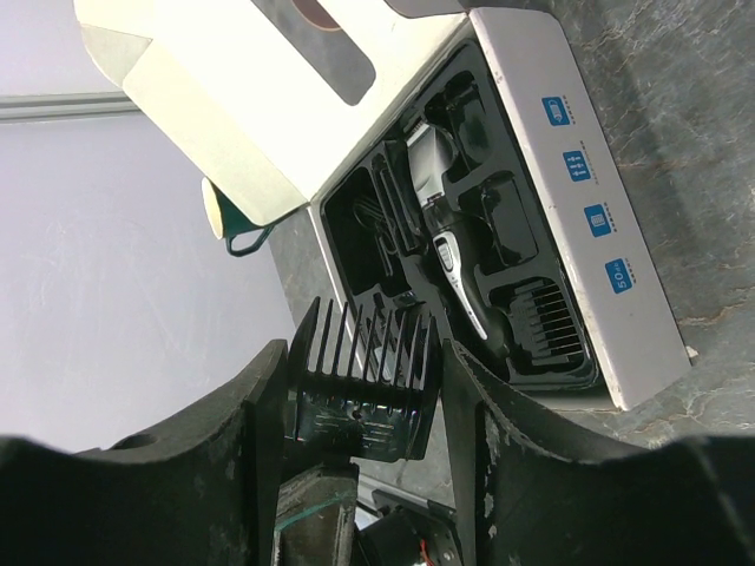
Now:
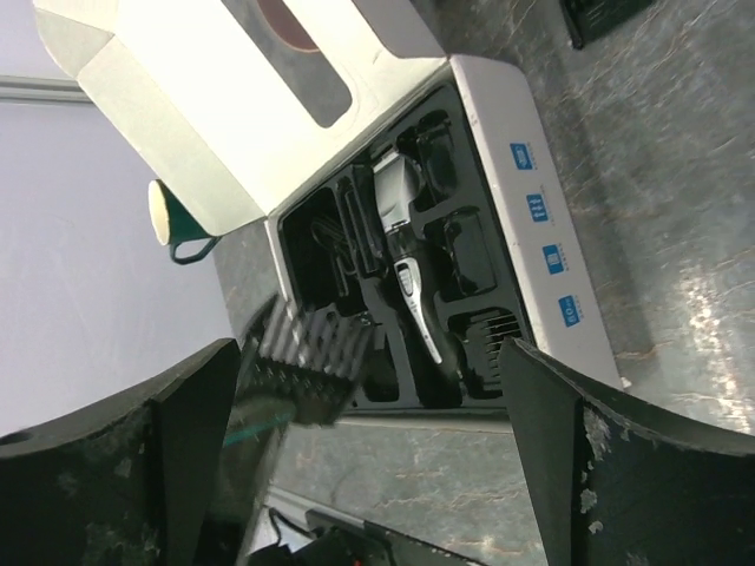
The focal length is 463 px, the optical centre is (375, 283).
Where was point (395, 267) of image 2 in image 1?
[434, 242]
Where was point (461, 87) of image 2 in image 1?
[483, 43]
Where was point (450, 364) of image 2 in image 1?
[496, 340]
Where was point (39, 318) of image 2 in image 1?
[119, 315]
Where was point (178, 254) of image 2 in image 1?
[234, 246]
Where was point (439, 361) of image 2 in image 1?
[485, 337]
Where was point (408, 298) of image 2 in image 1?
[449, 274]
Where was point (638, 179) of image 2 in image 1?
[694, 121]
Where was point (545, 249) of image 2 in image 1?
[587, 210]
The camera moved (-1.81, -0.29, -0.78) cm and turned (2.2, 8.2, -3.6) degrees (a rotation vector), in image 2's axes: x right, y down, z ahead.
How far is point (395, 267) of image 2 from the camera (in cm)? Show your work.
Match in image 1: (434, 242)
Lens distortion: small
Without the rotation = (434, 242) rotated by (-2.2, -8.2, 3.6) degrees = (369, 262)
Disparity in x = 369 - 395 = -26 px
Pixels from centre = 369 - 375 = -6 px
Depth = (focal length * move right - pixels from centre * move ahead) / disparity = (463 * (-1.81) - (-6) * (-0.78)) / (-26) = (-838.03 - 4.68) / (-26) = -842.71 / (-26) = 32.4 cm
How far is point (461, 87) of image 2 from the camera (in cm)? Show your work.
Match in image 1: (483, 43)
Lens distortion: small
Without the rotation = (483, 43) rotated by (-2.2, -8.2, 3.6) degrees = (427, 75)
Disparity in x = 427 - 461 = -34 px
Pixels from centre = 427 - 375 = 52 px
Depth = (focal length * move right - pixels from centre * move ahead) / disparity = (463 * (-1.81) - 52 * (-0.78)) / (-34) = (-838.03 - (-40.56)) / (-34) = -797.47 / (-34) = 23.5 cm
